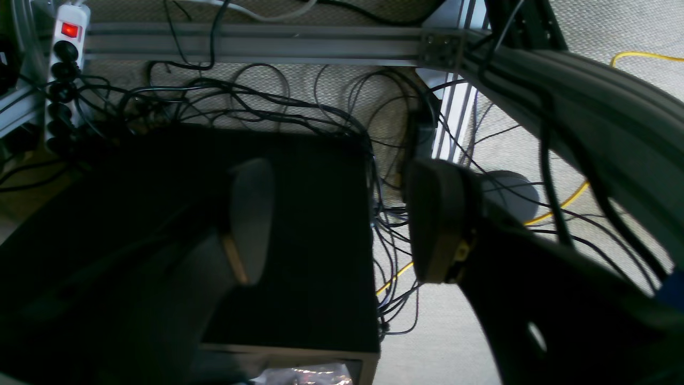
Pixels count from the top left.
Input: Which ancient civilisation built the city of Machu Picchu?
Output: Machu Picchu was built by the Inca civilisation.
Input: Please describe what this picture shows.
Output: The picture shows a gripper's two dark fingers above a large black surface, surrounded by metal framing and a tangle of mostly black cables on a light floor.
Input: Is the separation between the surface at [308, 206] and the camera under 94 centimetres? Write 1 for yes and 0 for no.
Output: 1
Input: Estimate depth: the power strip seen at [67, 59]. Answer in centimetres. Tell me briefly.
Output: 47.8 centimetres, roughly.
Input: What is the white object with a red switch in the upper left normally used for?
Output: Powering several electrical devices
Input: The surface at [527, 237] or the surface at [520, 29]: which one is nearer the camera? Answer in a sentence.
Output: The surface at [527, 237] sits closer.
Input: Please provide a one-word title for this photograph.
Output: Entanglement
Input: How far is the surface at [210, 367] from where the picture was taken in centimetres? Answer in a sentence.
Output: I'd estimate 28.1 centimetres.
